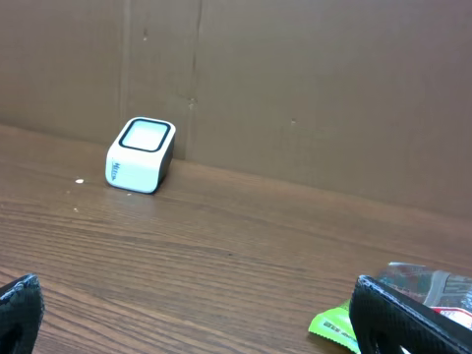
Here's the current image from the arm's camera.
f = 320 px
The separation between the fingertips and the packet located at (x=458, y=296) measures three hundred fourteen millimetres.
